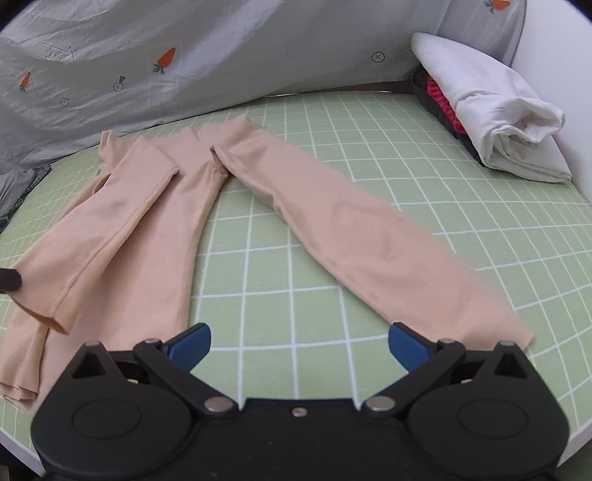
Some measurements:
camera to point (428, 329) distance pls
17.9 cm

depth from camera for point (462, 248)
23.0 cm

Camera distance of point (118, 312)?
20.6 cm

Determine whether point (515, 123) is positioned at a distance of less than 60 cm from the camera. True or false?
true

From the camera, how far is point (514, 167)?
29.1 cm

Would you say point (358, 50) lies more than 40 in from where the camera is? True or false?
false

